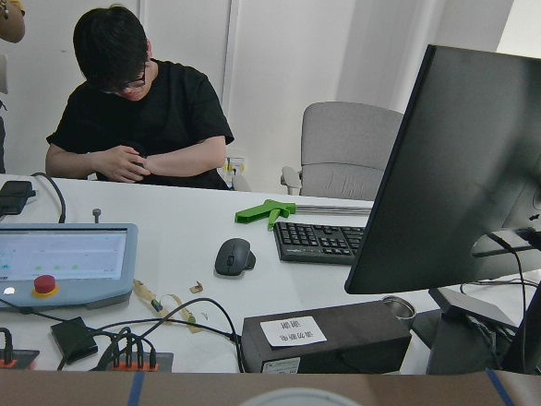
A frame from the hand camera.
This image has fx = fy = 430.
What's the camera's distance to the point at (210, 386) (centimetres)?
Somewhere near 43.9 centimetres.

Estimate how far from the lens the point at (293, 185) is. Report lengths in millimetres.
Roughly 1531 millimetres.

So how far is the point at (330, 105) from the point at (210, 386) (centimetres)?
About 140.1 centimetres apart.

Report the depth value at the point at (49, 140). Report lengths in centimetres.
I'd estimate 135.7 centimetres.

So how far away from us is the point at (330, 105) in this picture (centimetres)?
About 168.3 centimetres.

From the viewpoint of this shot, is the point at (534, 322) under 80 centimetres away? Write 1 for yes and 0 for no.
1

